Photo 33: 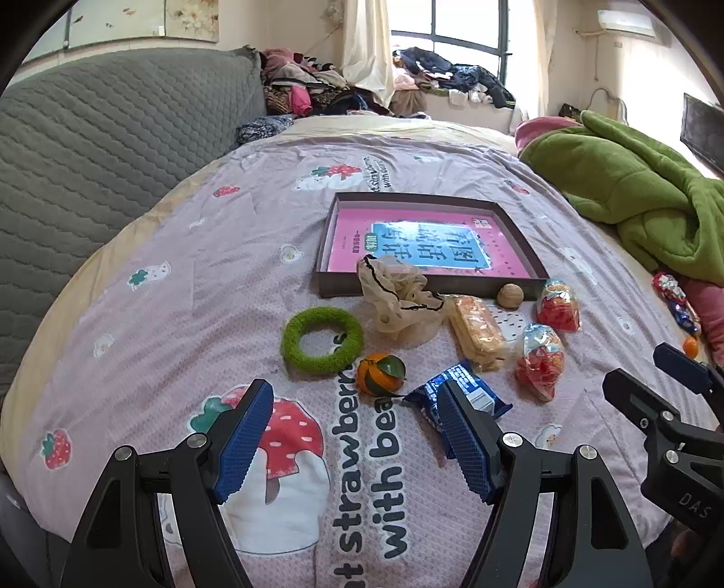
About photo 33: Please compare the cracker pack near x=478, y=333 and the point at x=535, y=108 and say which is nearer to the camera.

Looks like the cracker pack near x=478, y=333.

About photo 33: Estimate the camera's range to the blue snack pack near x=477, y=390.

Roughly 20.0 centimeters from the viewpoint.

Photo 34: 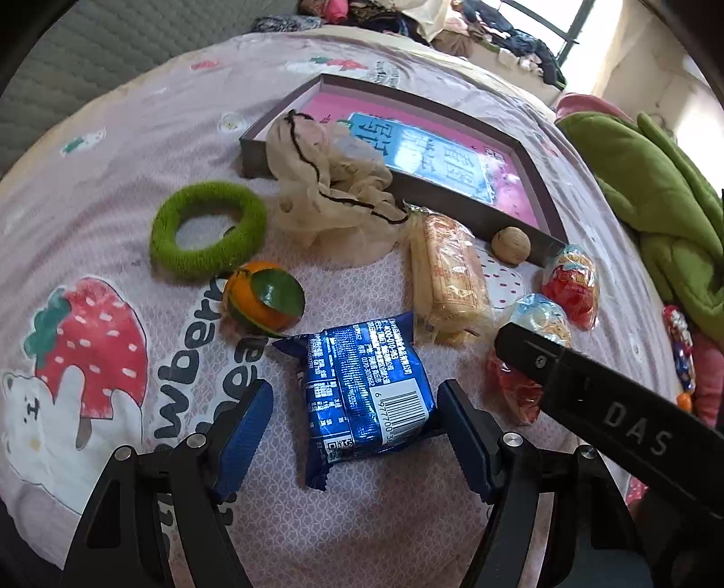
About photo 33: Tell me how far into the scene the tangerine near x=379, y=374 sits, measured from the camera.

22.1 centimeters from the camera.

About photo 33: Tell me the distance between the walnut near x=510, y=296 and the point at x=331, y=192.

Roughly 38.7 centimeters in a straight line.

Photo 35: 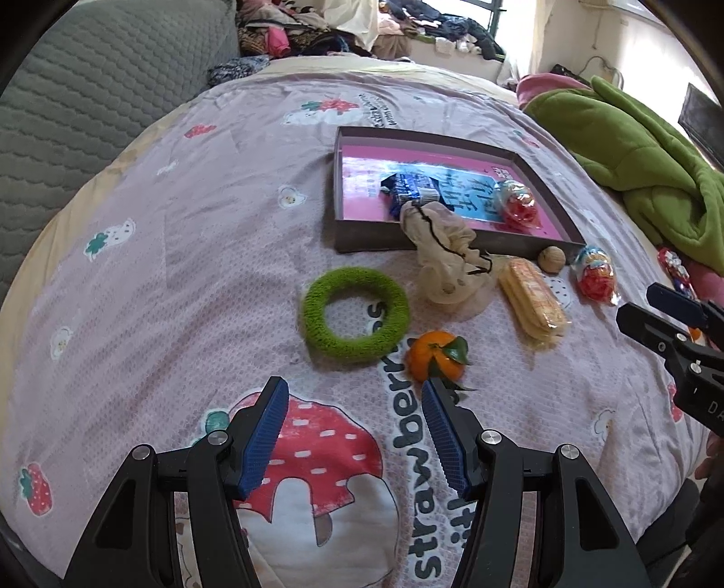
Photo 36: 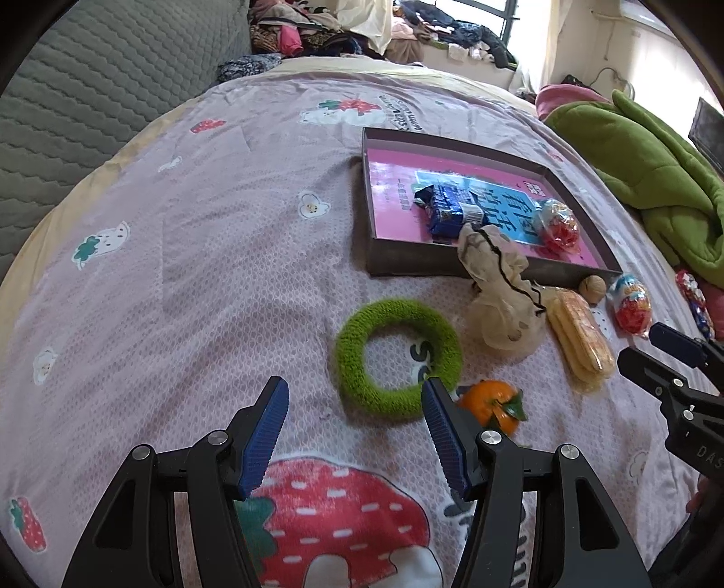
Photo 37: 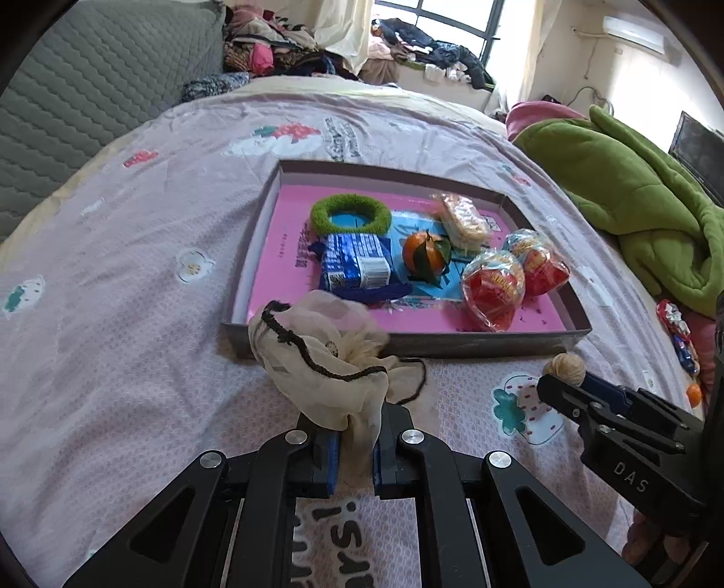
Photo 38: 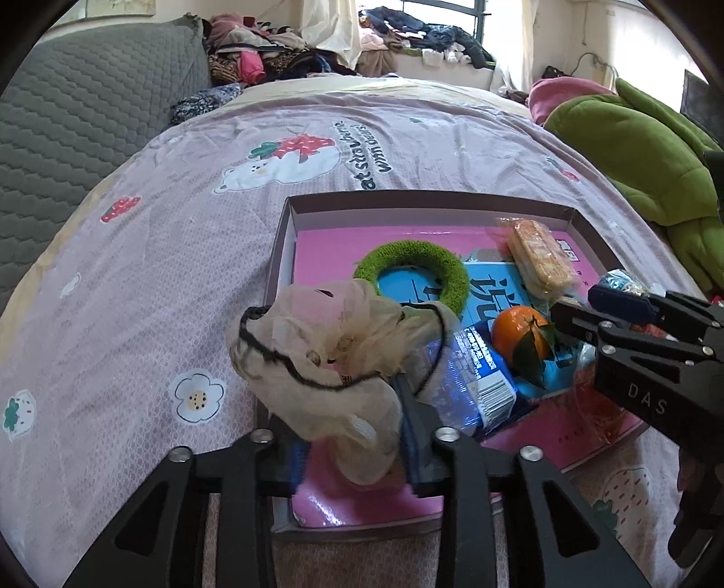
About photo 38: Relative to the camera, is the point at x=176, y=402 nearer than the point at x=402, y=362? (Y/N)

N

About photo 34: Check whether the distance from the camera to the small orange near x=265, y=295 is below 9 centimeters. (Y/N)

N

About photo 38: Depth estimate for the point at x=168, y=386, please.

The depth is 13.5 centimeters.

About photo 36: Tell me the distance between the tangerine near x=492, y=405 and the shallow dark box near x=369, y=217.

Around 15.6 centimeters, point to point.

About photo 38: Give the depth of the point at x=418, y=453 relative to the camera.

7.2 centimeters, roughly.

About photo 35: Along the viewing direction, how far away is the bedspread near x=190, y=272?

21.1 centimeters from the camera.

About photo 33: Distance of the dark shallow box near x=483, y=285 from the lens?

The depth is 30.7 centimeters.

